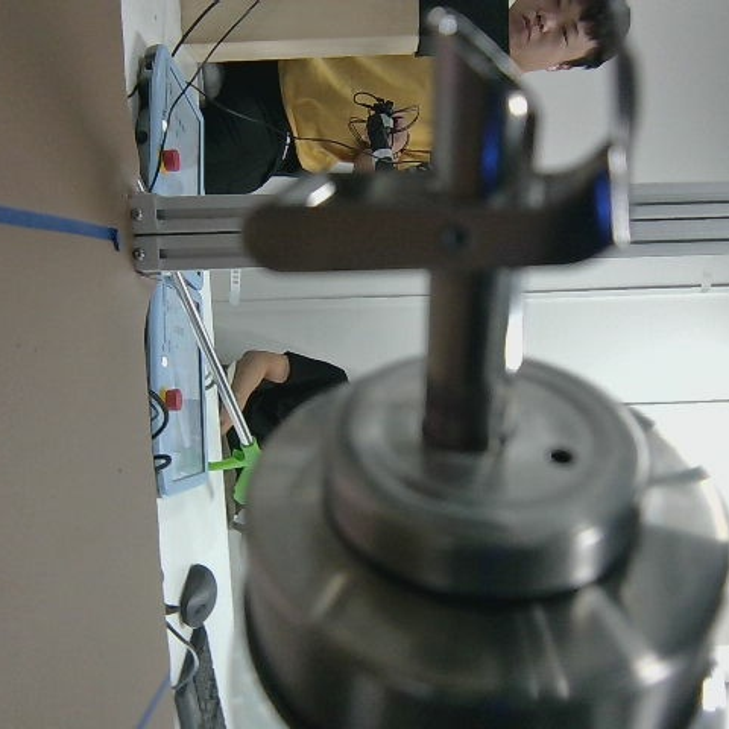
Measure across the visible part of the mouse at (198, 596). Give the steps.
Actual size ≈ 9.0 cm
Edges: (191, 625), (206, 566)
Size in the image = √((206 − 191)² + (625 − 566)²) = 61 px
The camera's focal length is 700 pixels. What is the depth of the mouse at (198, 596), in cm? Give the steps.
Depth = focal length × actual size / size in the image = 700 × 9.0 / 61 = 103.3 cm
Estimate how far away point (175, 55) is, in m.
1.130
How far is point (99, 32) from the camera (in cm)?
54.3
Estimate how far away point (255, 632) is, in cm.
12.4
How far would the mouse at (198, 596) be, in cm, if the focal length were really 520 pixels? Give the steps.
Depth = focal length × actual size / size in the image = 520 × 9.0 / 61 = 76.7 cm
